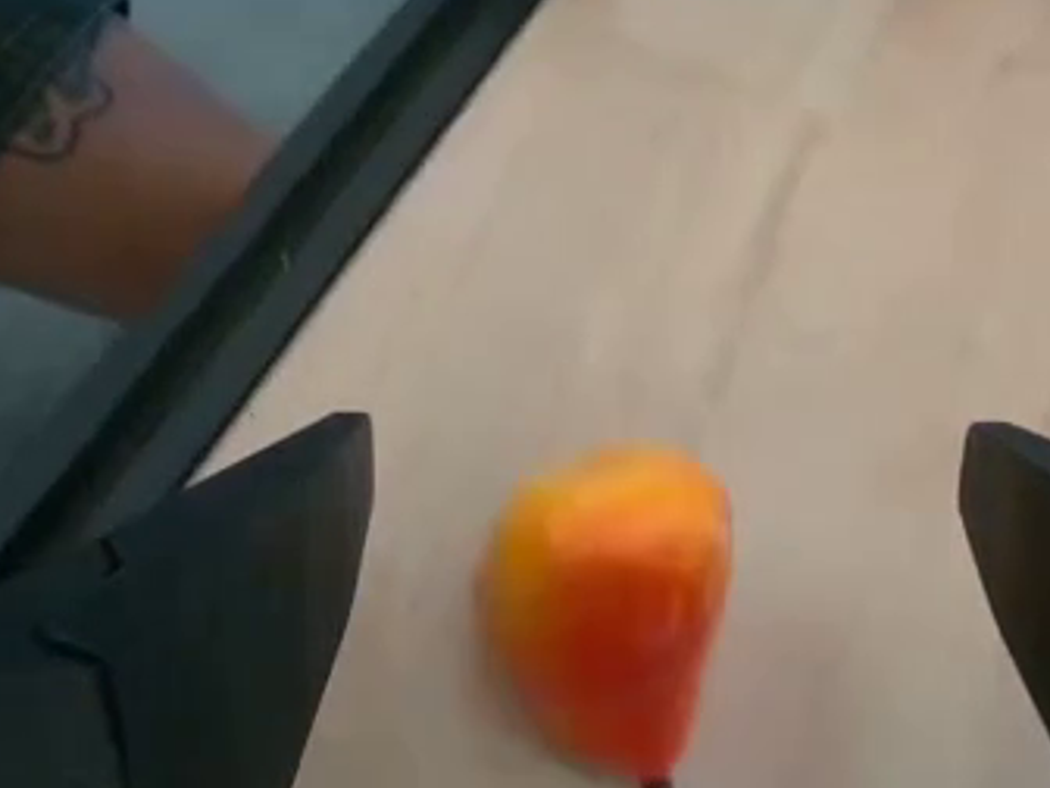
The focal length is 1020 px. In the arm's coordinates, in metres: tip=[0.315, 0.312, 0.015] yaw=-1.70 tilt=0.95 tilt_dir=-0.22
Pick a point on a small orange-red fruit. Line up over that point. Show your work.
Small orange-red fruit: pixel (607, 598)
Where the gripper would land: (685, 461)
Error right in the image ≈ -0.009 m
Error up in the image ≈ -0.015 m
Image right, in the arm's axes = (cos(yaw), sin(yaw)) = (cos(-1.70), sin(-1.70)) = (-0.129, -0.992)
Image up, in the arm's axes = (-sin(yaw), cos(yaw)) = (0.992, -0.129)
Move = error right × image right + error up × image up = -0.009 × (-0.129, -0.992) + (-0.015) × (0.992, -0.129) = (-0.014, 0.011) m
Goal = tip + move = (0.315, 0.312) + (-0.014, 0.011) = (0.301, 0.323) m
Distance to move = √((-0.014)² + 0.011²) = 0.018 m
Already lined up (within 0.02 m)? 0.018 < 0.02, so yes
